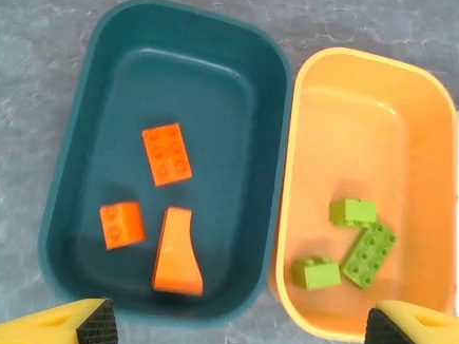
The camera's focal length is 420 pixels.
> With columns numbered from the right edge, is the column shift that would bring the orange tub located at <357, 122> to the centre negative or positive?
positive
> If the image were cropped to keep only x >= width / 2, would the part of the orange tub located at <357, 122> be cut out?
no
